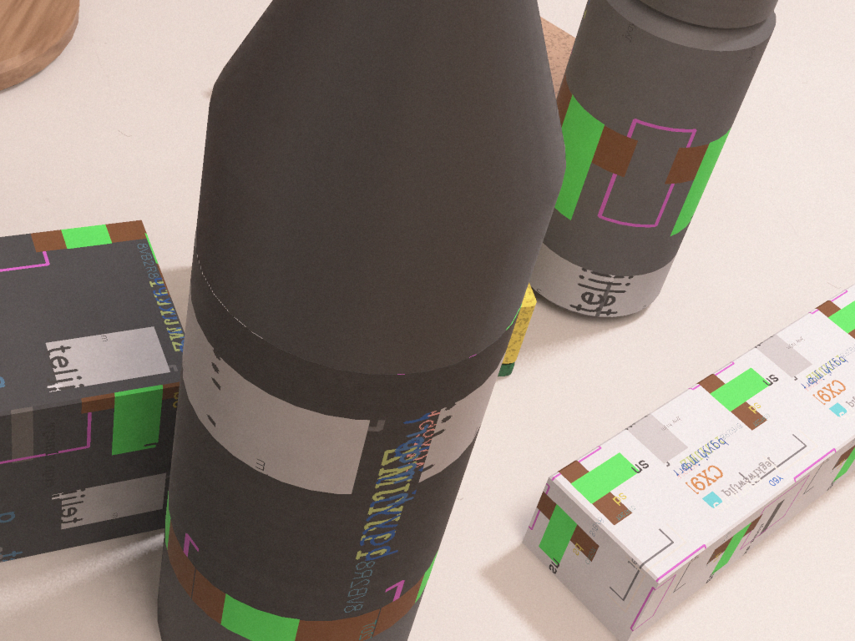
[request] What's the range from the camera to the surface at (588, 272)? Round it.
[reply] 52cm
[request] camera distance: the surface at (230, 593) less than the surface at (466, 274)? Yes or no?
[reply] No
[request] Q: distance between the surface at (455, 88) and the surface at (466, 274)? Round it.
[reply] 4cm
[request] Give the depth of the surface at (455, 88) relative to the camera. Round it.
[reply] 26cm
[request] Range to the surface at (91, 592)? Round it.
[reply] 42cm
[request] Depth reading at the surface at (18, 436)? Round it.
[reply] 38cm
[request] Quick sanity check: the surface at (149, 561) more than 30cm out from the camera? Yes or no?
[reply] Yes
